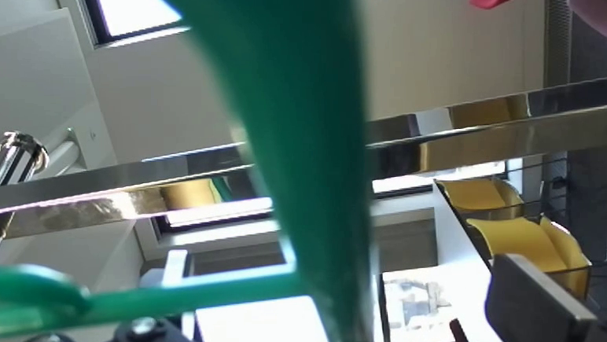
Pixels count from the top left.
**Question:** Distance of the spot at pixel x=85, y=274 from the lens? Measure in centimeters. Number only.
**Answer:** 215.3

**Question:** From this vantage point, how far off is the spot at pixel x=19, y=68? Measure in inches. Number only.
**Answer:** 73.0

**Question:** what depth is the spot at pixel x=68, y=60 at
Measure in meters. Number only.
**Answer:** 2.262

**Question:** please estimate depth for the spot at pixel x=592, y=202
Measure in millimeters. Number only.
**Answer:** 3135

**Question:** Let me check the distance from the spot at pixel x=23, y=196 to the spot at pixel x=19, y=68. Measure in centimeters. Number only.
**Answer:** 181.8

